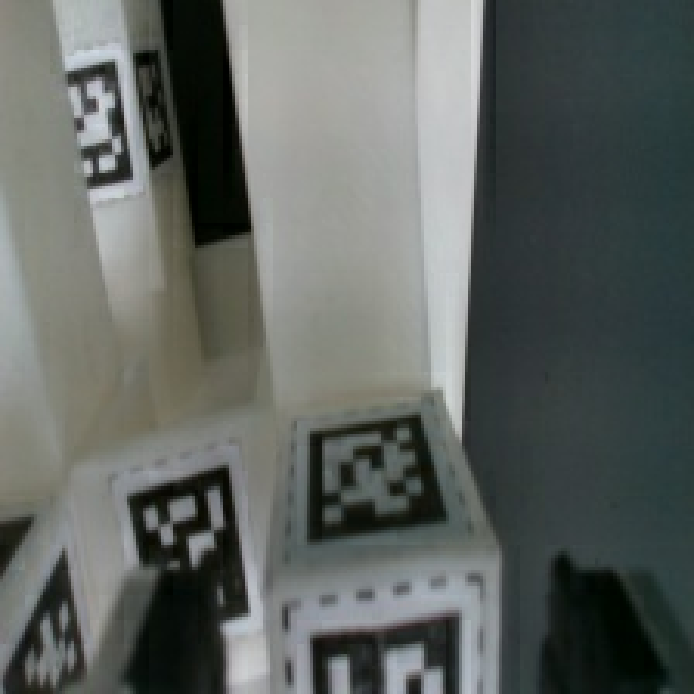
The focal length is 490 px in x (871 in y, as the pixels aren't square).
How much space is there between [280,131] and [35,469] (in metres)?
0.058

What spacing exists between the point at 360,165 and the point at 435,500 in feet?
0.114

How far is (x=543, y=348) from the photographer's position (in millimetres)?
204

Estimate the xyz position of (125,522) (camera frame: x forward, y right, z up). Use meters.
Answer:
(0.093, -0.043, -0.019)

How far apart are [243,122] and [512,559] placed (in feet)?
0.598

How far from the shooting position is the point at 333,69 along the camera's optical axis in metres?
0.081

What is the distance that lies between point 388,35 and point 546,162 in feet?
0.426

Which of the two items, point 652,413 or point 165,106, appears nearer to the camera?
point 165,106

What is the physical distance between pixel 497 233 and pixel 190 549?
0.140 meters

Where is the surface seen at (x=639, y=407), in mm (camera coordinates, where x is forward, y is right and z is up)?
(212, 124, -16)

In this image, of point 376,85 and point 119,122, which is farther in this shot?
point 119,122

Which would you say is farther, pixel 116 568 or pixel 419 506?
pixel 116 568

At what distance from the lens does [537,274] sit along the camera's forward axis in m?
0.198

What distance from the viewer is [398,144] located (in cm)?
8.5

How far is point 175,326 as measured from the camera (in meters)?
0.164

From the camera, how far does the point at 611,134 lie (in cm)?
19.0

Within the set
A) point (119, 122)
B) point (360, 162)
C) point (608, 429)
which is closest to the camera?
point (360, 162)

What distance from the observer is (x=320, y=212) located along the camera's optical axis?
86 millimetres

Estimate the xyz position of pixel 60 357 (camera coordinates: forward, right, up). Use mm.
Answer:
(94, -56, -2)

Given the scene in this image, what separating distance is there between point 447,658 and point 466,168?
108 mm

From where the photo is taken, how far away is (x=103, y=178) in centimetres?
14.5

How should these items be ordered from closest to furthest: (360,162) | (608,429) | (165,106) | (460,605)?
(460,605) < (360,162) < (165,106) < (608,429)

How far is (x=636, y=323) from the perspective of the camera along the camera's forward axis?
0.673 feet
